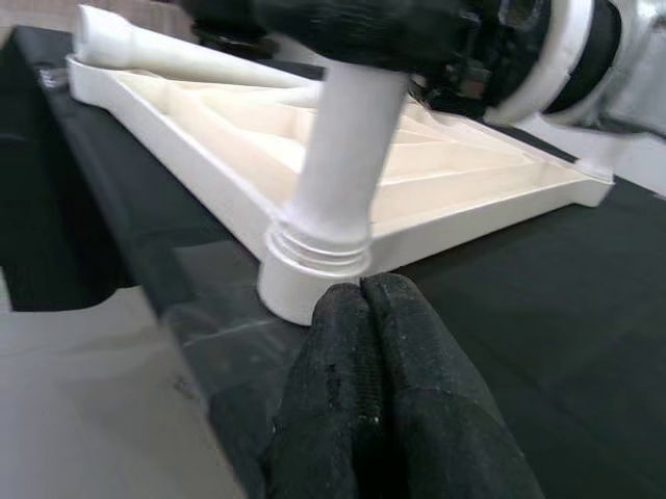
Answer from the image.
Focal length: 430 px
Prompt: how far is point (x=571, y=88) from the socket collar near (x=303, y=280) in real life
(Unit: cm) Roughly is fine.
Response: 13 centimeters

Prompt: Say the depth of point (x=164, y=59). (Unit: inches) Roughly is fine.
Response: 15 inches

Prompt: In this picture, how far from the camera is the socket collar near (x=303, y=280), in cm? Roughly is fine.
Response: 19 centimeters

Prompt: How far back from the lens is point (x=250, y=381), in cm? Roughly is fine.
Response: 18 centimeters

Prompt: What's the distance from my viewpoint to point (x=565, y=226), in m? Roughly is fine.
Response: 0.42 meters

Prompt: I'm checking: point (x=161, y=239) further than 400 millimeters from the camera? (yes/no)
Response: no

